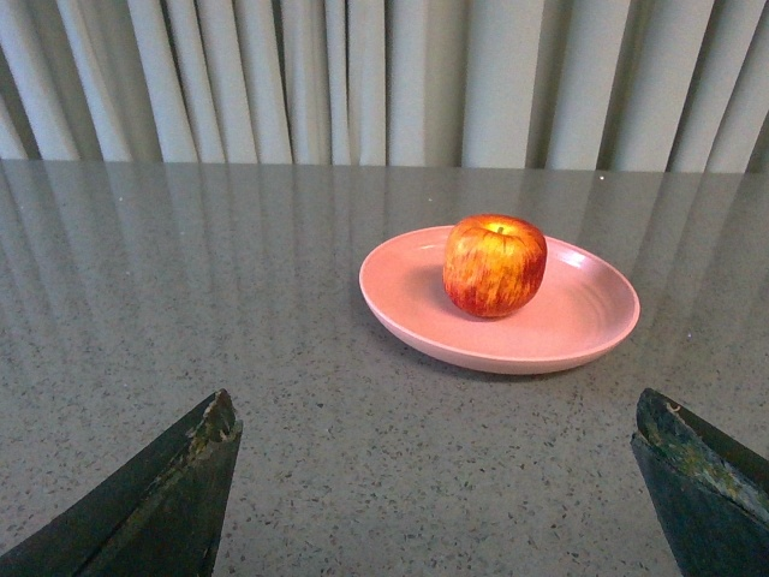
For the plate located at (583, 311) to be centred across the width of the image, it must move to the left.
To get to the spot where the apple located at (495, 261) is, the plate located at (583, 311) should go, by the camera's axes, 75mm to the left, 34mm up and 45mm back.
